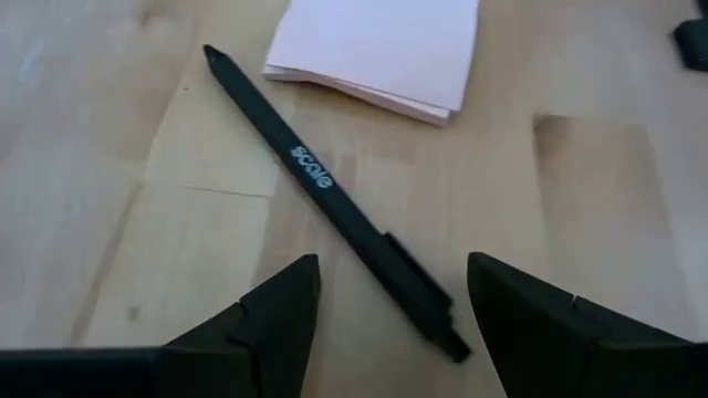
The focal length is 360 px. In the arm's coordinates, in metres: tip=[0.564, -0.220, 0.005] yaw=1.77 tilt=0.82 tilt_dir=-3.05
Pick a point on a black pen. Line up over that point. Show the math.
Black pen: pixel (332, 199)
Where the gripper would land: (390, 265)
Offset right in the picture ~ -0.019 m
Offset up in the picture ~ 0.018 m
Picture right, in the arm's axes = (cos(yaw), sin(yaw)) = (cos(1.77), sin(1.77)) = (-0.198, 0.980)
Picture up, in the arm's axes = (-sin(yaw), cos(yaw)) = (-0.980, -0.198)
Move = offset right * picture right + offset up * picture up = -0.019 * (-0.198, 0.980) + 0.018 * (-0.980, -0.198) = (-0.014, -0.022) m
New position = tip + move = (0.564, -0.220) + (-0.014, -0.022) = (0.550, -0.242) m
Distance to move = sqrt((-0.014)**2 + (-0.022)**2) = 0.026 m
Already lined up (within 0.02 m)? 0.026 >= 0.02, so no
